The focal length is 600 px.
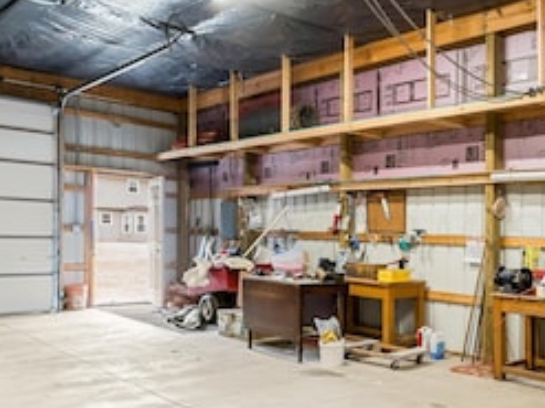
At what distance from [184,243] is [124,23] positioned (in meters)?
4.30

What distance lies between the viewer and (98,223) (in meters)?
10.6

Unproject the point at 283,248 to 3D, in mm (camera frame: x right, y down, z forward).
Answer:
(209, 586, 8048)

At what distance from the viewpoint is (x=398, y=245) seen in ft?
20.6

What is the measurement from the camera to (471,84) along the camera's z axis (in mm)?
5671

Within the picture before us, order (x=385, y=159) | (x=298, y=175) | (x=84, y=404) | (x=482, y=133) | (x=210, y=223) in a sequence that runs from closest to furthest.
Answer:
(x=84, y=404), (x=482, y=133), (x=385, y=159), (x=298, y=175), (x=210, y=223)

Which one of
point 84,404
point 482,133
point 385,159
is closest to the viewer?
point 84,404

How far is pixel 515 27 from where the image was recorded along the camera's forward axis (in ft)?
17.0

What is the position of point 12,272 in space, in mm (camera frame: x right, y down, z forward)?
(-3466, 978, 9326)

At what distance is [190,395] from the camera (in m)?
4.61

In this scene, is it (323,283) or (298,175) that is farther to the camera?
(298,175)

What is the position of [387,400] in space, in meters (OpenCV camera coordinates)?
(0.84, 1.42, 4.24)

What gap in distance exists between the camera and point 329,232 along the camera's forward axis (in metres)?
7.32

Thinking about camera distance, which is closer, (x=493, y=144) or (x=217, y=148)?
(x=493, y=144)

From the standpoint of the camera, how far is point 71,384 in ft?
16.7

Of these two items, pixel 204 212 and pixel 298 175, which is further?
pixel 204 212

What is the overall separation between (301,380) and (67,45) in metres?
5.10

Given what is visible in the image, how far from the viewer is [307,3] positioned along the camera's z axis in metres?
5.69

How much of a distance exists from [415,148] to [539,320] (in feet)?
7.45

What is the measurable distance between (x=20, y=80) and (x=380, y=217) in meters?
5.64

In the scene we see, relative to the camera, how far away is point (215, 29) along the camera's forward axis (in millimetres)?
6724

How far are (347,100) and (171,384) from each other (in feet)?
10.9

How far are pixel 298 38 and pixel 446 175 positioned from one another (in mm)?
2255
